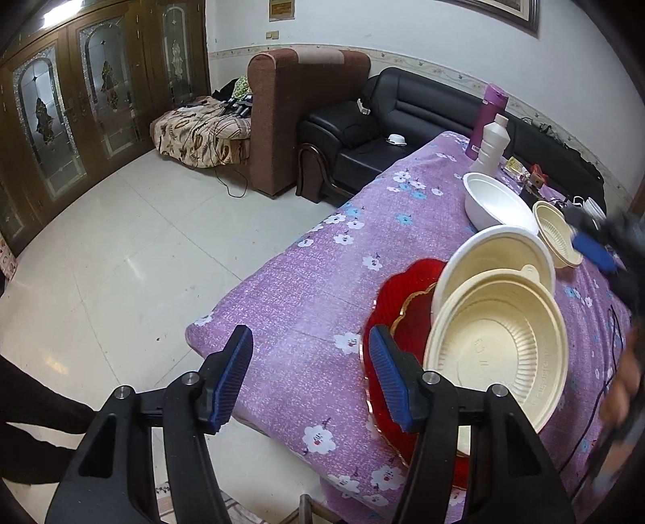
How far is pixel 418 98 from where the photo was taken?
3.964 feet

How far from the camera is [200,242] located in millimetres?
1287

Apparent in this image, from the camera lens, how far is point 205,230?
1350mm

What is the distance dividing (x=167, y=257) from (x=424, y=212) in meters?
1.31

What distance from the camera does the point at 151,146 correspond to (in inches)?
85.74

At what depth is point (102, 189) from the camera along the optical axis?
1.69 m

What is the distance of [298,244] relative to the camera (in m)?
0.27

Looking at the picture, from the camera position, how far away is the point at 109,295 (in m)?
1.02

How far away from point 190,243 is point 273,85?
3.095 ft

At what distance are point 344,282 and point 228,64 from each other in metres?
3.08

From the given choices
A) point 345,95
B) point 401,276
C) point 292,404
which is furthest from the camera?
point 345,95

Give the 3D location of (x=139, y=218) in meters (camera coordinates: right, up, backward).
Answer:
(-1.191, 0.316, -1.411)

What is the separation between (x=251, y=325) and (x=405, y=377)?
149 millimetres

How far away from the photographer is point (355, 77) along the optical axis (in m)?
1.31

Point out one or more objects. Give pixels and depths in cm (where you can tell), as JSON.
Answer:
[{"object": "purple flowered tablecloth", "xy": [306, 290], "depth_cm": 22.6}, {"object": "white round plastic bowl", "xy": [493, 256], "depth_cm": 15.8}, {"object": "cream ribbed plastic bowl", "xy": [497, 354]}]

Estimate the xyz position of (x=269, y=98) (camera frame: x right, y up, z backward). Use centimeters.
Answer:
(-20.6, 81.3, -102.1)

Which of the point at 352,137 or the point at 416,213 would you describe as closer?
the point at 416,213

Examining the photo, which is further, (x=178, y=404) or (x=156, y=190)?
(x=156, y=190)
